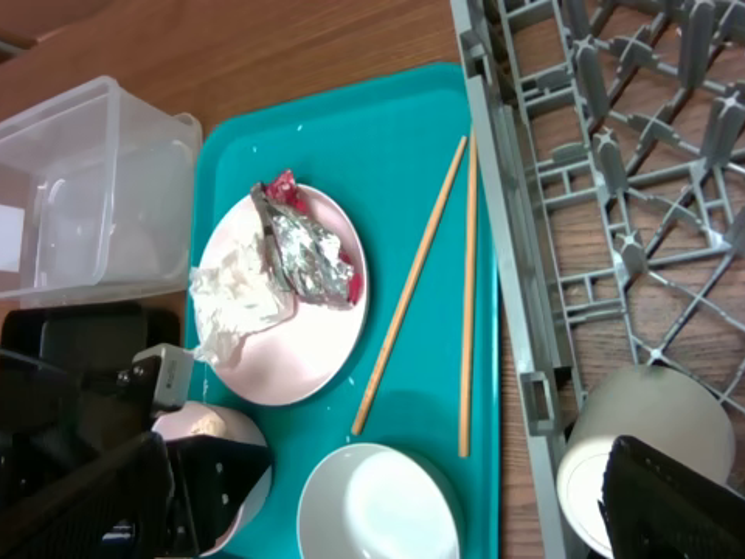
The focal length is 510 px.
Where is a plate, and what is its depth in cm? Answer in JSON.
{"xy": [294, 356], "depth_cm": 42.5}
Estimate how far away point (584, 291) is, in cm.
32.0
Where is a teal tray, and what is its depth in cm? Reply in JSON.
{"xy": [363, 138], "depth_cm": 42.1}
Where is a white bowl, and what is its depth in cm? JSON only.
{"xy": [374, 514], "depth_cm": 36.9}
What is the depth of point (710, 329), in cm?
28.6
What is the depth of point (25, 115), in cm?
50.6
